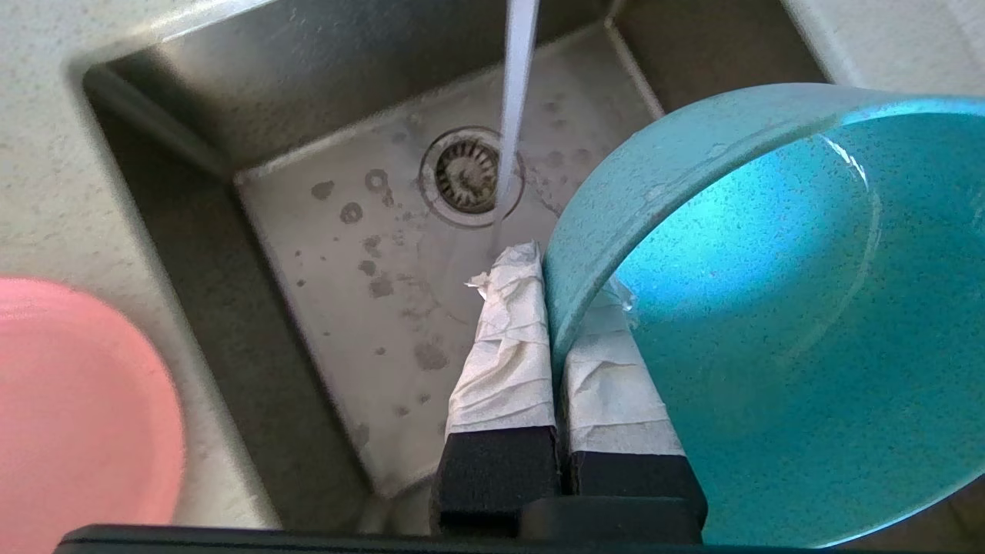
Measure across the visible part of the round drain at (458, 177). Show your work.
Real size ≈ 10.8 cm
Edge pixels: (456, 223), (461, 128)
Size in the image = √((461 − 456)² + (223 − 128)²) = 95 px
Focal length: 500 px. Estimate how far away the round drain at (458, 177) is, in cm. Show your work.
Depth = focal length × real size / size in the image = 500 × 10.8 / 95 = 56.8 cm
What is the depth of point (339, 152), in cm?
54.0
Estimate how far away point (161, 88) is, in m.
0.372
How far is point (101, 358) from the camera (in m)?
0.289
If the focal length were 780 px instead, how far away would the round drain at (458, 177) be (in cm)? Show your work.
Depth = focal length × real size / size in the image = 780 × 10.8 / 95 = 88.7 cm
